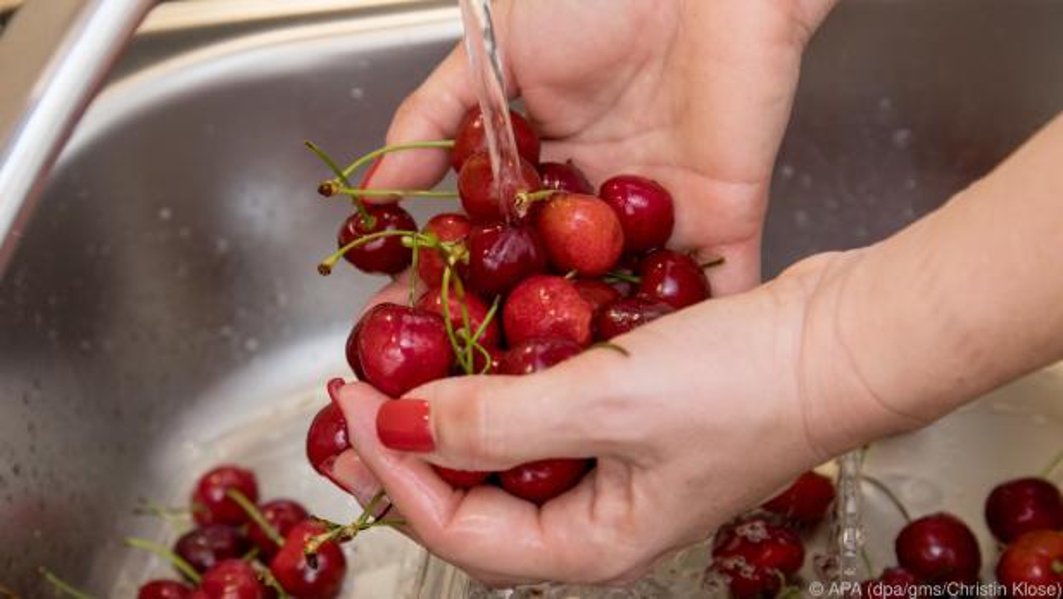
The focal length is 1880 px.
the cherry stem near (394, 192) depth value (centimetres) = 51.7
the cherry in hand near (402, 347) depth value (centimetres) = 45.3
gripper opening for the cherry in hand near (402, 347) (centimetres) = 2.4
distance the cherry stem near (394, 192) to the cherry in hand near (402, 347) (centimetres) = 7.6
